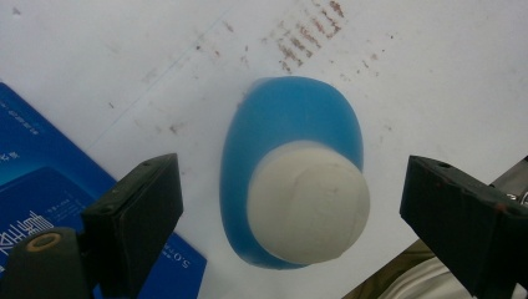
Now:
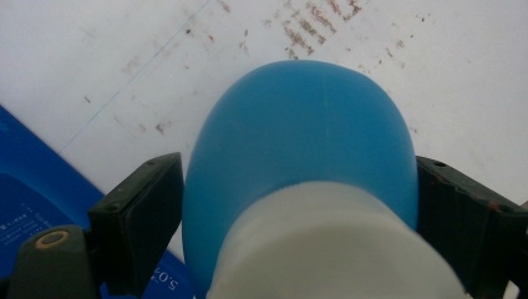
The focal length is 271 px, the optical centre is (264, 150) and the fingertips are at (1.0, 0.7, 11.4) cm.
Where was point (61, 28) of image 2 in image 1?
[91, 45]
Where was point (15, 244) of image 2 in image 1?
[64, 221]
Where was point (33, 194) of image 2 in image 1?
[71, 184]
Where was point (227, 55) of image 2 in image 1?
[230, 67]
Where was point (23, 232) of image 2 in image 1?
[68, 213]
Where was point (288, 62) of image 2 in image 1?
[283, 79]
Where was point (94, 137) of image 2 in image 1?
[116, 138]
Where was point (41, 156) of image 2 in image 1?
[72, 154]
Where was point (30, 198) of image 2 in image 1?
[69, 187]
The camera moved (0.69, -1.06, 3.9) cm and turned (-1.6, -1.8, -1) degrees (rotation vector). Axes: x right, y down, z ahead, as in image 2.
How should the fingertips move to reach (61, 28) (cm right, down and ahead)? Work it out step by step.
In image 1: (91, 45)
Lens distortion: small
With the camera's turn undone = (91, 45) rotated by (1.6, 1.8, 1) degrees = (103, 35)
Shift in x = 103 - 61 = 42 px
Pixels from centre = 103 - 264 = -161 px
Depth = (focal length · move right - pixels from centre · move ahead) / shift = (271 · 0.69 - (-161) · 3.9) / 42 = (186.99 - (-627.9)) / 42 = 814.89 / 42 = 19.4 cm
Right of the camera = (x - centre x) · depth / focal length = (61 - 264) · 19.4 / 271 = -14.5 cm
Down from the camera = (y - centre y) · depth / focal length = (28 - 150) · 19.4 / 271 = -8.7 cm
From the fingertips = (right, down, depth) - fingertips = (-14.5, -8.7, 19.4) - (1.0, 0.7, 11.4) = (-15.5, -9.4, 8.0) cm
Would the fingertips close on that exact spot? no
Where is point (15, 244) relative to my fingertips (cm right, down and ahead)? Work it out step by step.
In image 1: (64, 221)
Lens distortion: small
With the camera's turn undone = (64, 221) rotated by (1.6, 1.8, 1) degrees = (77, 208)
Shift in x = 77 - 15 = 62 px
Pixels from centre = 77 - 264 = -187 px
Depth = (focal length · move right - pixels from centre · move ahead) / shift = (271 · 0.69 - (-187) · 3.9) / 62 = (186.99 - (-729.3)) / 62 = 916.29 / 62 = 14.8 cm
Right of the camera = (x - centre x) · depth / focal length = (15 - 264) · 14.8 / 271 = -13.6 cm
Down from the camera = (y - centre y) · depth / focal length = (244 - 150) · 14.8 / 271 = 5.1 cm
From the fingertips = (right, down, depth) - fingertips = (-13.6, 5.1, 14.8) - (1.0, 0.7, 11.4) = (-14.6, 4.4, 3.4) cm
Would the fingertips close on that exact spot? no
